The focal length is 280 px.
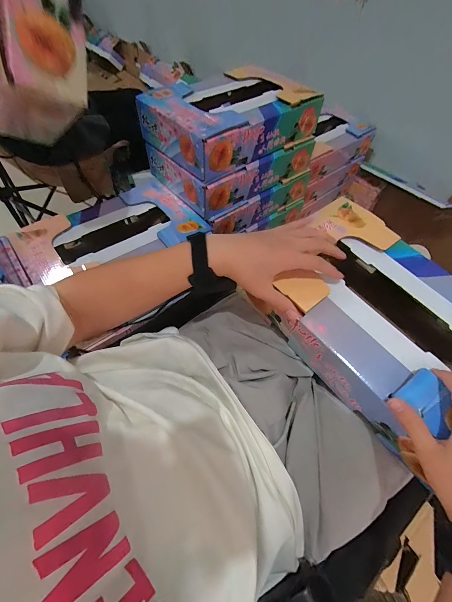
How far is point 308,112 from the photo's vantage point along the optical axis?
0.76 meters

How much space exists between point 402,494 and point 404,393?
0.19 m

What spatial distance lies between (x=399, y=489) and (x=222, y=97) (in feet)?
2.99

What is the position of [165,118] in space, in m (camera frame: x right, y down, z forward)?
(-0.136, -0.408, 0.629)

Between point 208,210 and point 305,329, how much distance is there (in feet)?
1.46

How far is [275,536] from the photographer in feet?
0.99

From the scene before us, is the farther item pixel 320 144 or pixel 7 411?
pixel 320 144

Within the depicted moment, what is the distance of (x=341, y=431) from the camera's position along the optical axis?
40.2 centimetres

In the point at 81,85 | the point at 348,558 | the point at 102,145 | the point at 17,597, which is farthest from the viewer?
the point at 102,145

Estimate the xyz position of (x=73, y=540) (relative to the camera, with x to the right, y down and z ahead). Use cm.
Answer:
(-9.7, 15.2, 17.5)

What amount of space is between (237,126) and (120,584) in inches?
28.27

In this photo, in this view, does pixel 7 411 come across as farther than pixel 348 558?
No

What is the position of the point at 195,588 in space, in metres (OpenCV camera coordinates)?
(-0.023, 0.216, 0.206)

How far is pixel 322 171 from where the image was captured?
1038mm

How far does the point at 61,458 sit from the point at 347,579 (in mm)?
381

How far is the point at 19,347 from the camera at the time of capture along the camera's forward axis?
26.9cm

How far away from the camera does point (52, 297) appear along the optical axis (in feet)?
1.14

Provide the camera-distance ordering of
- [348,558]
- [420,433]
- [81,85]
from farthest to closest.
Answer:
[81,85]
[348,558]
[420,433]

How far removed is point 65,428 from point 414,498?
47.5cm

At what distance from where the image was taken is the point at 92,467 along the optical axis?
21.2 centimetres

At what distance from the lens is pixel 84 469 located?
0.676 ft

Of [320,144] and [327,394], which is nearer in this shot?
[327,394]

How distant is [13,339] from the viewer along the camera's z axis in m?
0.26
